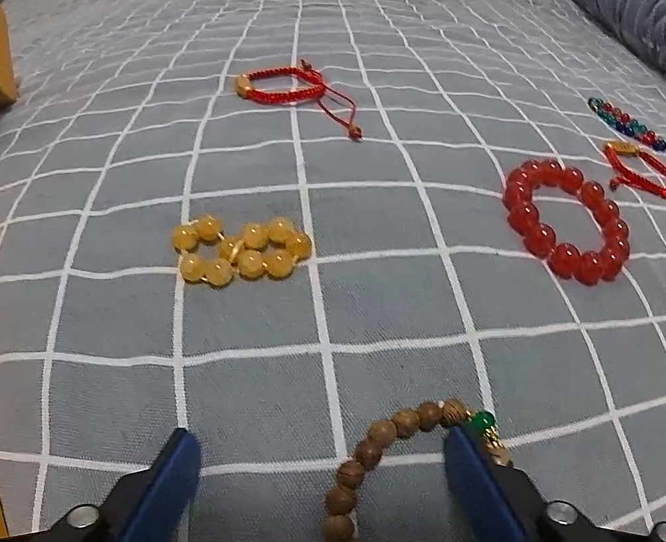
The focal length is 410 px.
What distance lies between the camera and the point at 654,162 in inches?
8.89

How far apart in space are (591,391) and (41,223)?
0.239m

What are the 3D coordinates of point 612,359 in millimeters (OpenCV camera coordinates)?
(106, 29, 127)

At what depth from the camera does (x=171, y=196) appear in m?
0.167

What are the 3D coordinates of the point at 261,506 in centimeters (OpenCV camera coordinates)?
(-1.9, 6.1, 9.4)

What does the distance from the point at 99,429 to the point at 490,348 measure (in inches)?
5.05

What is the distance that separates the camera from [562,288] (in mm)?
147

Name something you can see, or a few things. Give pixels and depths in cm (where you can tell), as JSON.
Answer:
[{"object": "grid bedsheet", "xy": [258, 329], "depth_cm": 13.0}, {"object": "wooden bead bracelet", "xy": [395, 503]}]

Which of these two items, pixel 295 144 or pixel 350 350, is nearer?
pixel 350 350

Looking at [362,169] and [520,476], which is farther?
[362,169]

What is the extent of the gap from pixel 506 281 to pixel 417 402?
0.062m

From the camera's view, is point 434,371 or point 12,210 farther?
point 12,210

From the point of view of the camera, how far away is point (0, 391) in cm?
10.8

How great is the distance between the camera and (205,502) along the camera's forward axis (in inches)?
3.68

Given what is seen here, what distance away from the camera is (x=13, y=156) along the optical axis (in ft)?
0.653

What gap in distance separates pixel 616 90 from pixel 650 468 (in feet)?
1.371

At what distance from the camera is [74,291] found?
13.4 centimetres

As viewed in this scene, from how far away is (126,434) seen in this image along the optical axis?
0.341ft
